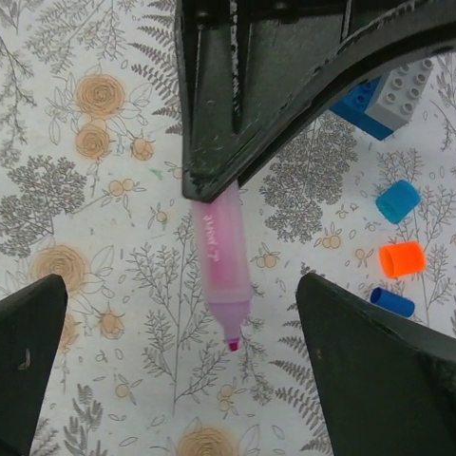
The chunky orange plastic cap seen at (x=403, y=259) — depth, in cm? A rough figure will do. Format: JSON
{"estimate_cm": 34}
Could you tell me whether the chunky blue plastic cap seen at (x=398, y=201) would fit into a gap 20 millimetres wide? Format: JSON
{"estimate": false}
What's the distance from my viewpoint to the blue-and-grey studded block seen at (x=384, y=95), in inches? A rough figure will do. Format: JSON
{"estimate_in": 13}
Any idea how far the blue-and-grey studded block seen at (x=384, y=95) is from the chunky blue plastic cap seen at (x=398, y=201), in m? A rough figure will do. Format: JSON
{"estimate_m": 0.09}
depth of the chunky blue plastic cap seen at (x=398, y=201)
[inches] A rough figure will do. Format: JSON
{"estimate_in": 14}
